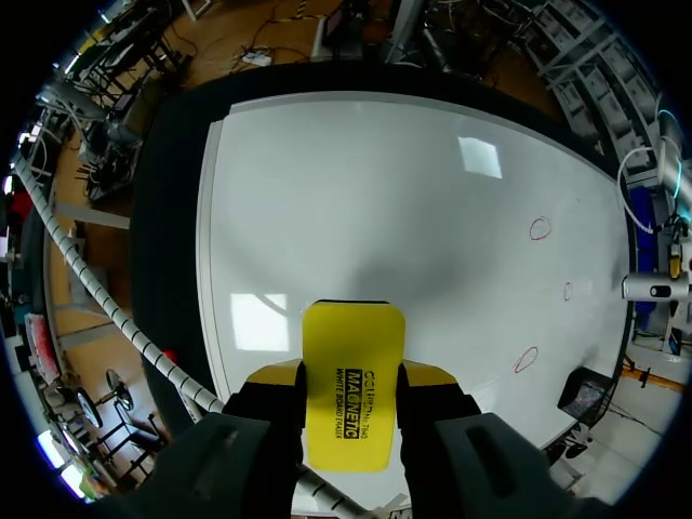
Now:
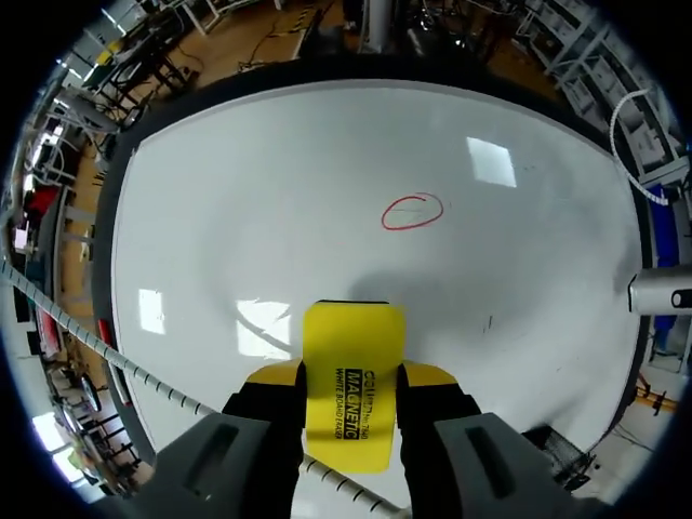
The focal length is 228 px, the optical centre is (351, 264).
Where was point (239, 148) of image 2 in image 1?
[429, 153]
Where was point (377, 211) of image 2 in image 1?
[527, 227]
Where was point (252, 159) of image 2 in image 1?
[447, 169]
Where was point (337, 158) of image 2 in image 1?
[505, 185]
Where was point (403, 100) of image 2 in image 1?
[524, 144]
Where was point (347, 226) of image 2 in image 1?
[516, 236]
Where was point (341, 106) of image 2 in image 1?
[495, 140]
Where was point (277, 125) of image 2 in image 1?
[457, 142]
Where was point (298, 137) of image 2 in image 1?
[478, 160]
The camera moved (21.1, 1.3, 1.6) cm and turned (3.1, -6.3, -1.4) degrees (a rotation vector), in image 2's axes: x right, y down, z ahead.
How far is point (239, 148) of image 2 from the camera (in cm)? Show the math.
Match in image 1: (429, 153)
Lens distortion: too large to triangulate
Depth ~ 18.0 cm
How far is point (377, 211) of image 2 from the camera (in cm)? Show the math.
Match in image 1: (527, 227)
Lens distortion: too large to triangulate
Depth ~ 17.0 cm
